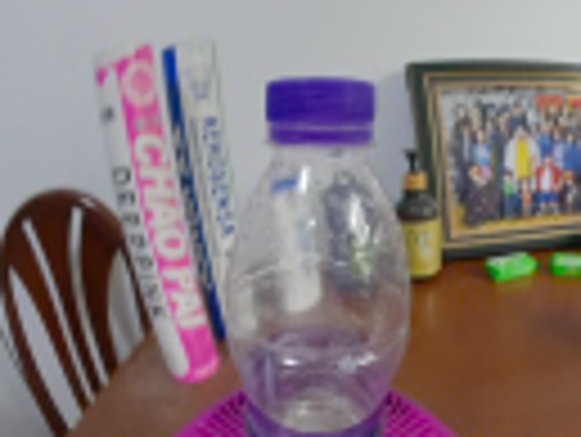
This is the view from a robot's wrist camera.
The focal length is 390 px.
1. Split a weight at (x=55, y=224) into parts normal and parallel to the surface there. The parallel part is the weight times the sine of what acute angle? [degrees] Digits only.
79
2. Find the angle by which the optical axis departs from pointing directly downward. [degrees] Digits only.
74
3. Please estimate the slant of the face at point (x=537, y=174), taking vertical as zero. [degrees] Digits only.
11
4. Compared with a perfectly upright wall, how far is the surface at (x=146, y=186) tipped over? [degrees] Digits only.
2
